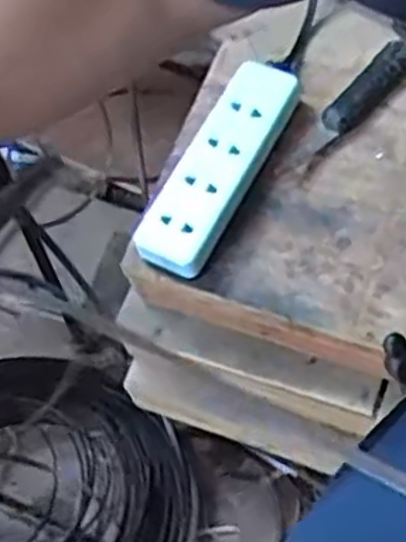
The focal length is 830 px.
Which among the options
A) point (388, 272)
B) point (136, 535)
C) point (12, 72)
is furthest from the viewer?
point (136, 535)

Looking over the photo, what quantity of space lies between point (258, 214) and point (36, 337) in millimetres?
412

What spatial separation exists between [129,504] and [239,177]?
1.272 ft

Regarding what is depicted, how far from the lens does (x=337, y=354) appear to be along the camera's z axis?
0.586 m

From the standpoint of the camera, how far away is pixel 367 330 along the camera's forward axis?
21.33 inches

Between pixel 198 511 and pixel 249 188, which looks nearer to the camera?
pixel 249 188

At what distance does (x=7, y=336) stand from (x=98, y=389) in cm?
11.5

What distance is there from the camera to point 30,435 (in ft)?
2.925

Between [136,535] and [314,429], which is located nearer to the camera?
[314,429]

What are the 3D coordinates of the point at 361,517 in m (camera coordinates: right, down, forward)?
(0.083, 0.128, 0.432)

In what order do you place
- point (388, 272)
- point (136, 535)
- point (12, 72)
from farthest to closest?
point (136, 535)
point (388, 272)
point (12, 72)

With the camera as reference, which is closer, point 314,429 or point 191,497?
point 314,429

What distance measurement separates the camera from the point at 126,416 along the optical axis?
0.876 metres

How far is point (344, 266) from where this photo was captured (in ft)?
1.841

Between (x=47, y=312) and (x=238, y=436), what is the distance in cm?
33.6

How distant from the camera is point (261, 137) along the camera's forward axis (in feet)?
1.918

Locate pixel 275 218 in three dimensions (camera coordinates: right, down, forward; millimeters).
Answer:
(51, -37, 584)

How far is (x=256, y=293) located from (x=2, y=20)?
0.278 meters

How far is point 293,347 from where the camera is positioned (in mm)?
605

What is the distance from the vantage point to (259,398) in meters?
0.646

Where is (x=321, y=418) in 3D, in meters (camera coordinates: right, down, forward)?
(0.091, 0.112, 0.634)

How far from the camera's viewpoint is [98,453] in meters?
0.850

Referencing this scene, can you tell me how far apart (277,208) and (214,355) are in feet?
0.403
